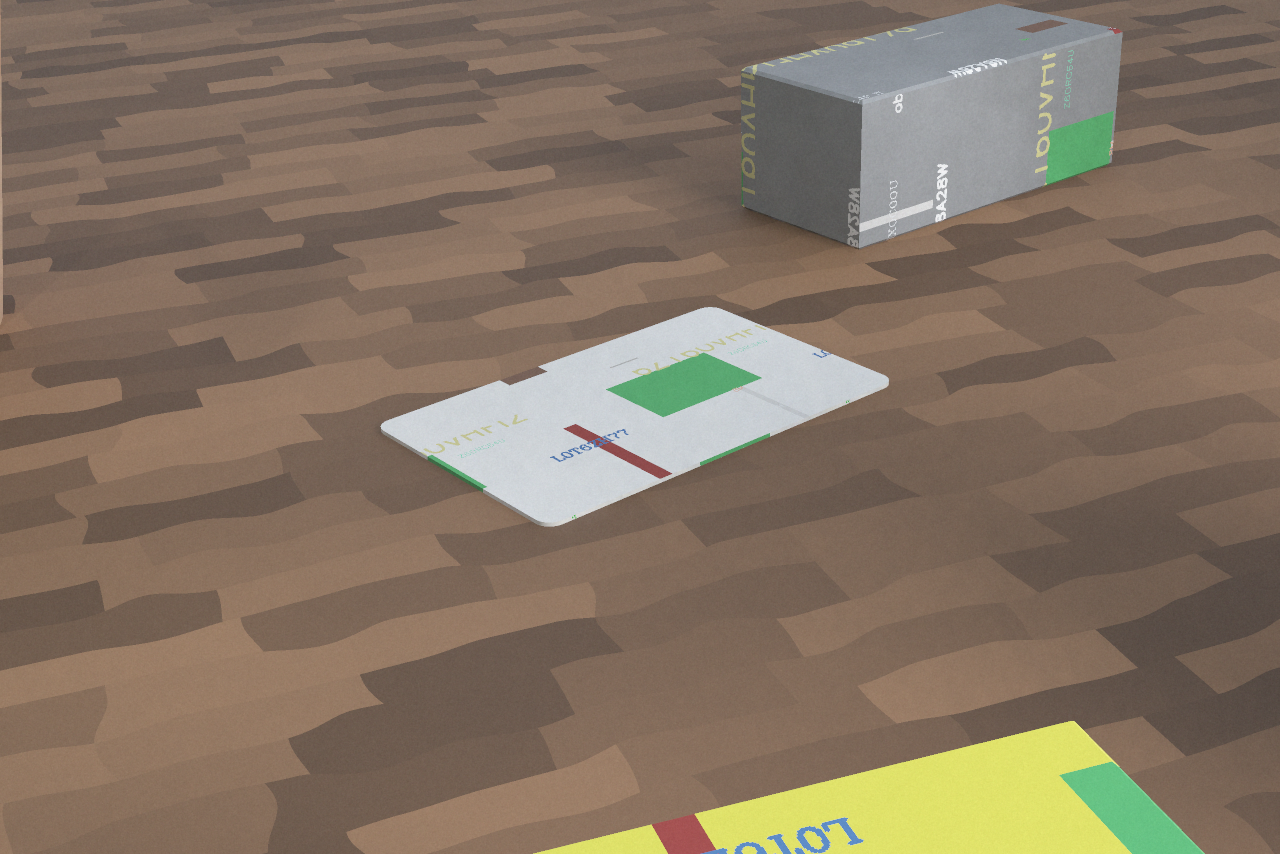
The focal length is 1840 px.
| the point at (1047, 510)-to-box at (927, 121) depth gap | 11.4 cm |
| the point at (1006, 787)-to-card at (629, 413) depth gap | 20.1 cm |
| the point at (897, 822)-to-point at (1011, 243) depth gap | 28.3 cm |
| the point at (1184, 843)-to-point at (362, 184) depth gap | 34.0 cm |
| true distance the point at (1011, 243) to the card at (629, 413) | 12.5 cm |
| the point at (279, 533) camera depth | 31.4 cm |
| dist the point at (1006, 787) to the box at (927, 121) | 29.8 cm |
